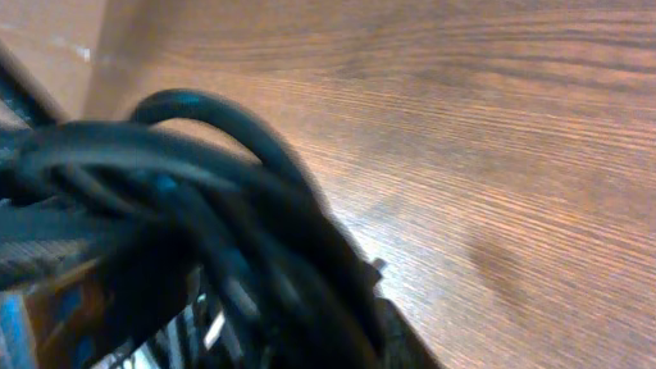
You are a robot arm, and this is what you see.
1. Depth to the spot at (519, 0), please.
around 9.2 inches
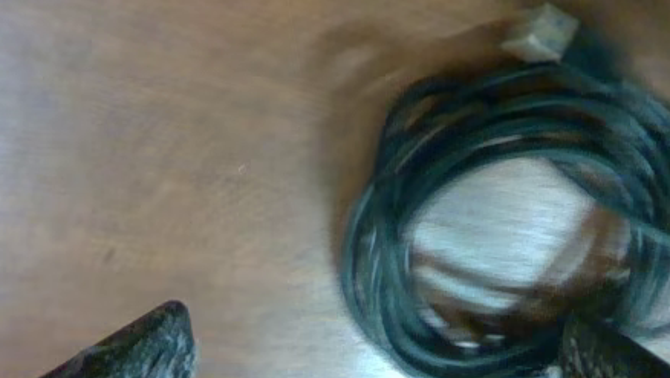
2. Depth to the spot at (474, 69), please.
around 6.0 inches
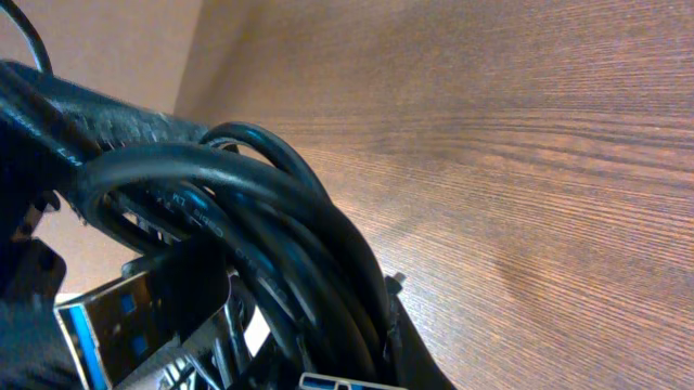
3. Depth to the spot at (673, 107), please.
around 7.4 inches
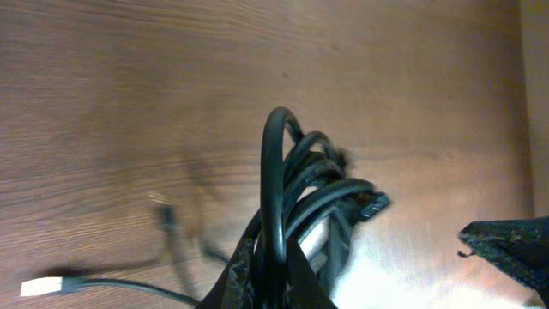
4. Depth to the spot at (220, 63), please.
around 12.1 inches
